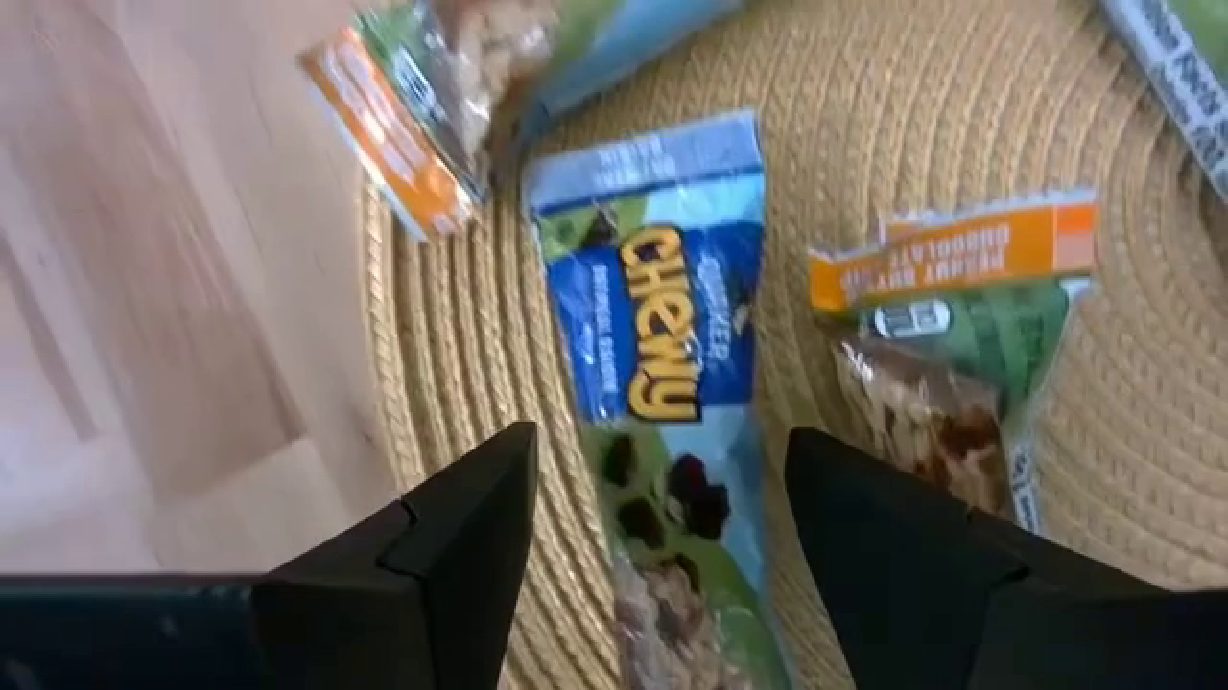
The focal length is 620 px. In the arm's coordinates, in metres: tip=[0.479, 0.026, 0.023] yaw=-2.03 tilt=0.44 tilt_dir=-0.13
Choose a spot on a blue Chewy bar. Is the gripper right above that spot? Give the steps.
Blue Chewy bar: pixel (643, 328)
Going straight down, the gripper lands at: (676, 458)
Gap right in the picture ≈ -0.003 m
Gap up in the picture ≈ 0.022 m
Picture right, in the arm's axes = (cos(yaw), sin(yaw)) = (cos(-2.03), sin(-2.03)) = (-0.443, -0.896)
Picture up, in the arm's axes = (-sin(yaw), cos(yaw)) = (0.896, -0.443)
Move = gap right × picture right + gap up × picture up = -0.003 × (-0.443, -0.896) + 0.022 × (0.896, -0.443) = (0.021, -0.007) m
New position = tip + move = (0.479, 0.026) + (0.021, -0.007) = (0.500, 0.019) m
Length of the move = √(0.021² + (-0.007)²) = 0.022 m
Lined up (within 0.02 m)? 0.022 ≥ 0.02, so no
